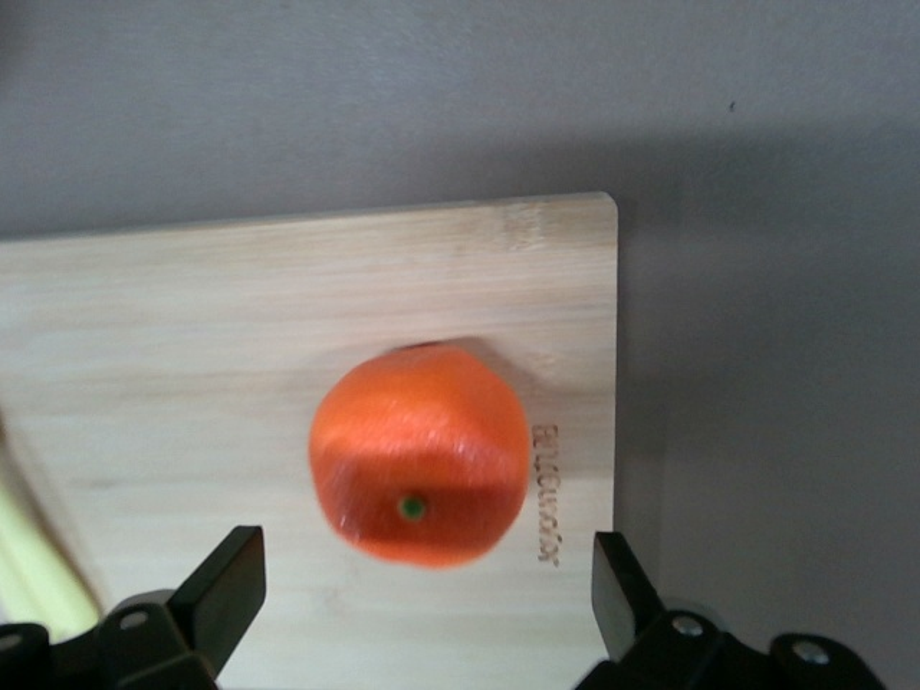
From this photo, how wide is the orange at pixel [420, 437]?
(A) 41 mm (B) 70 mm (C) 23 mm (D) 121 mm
B
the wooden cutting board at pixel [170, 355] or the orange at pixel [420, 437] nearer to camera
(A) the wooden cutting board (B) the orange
B
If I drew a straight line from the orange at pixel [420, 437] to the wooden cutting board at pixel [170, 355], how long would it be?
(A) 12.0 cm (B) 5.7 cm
A
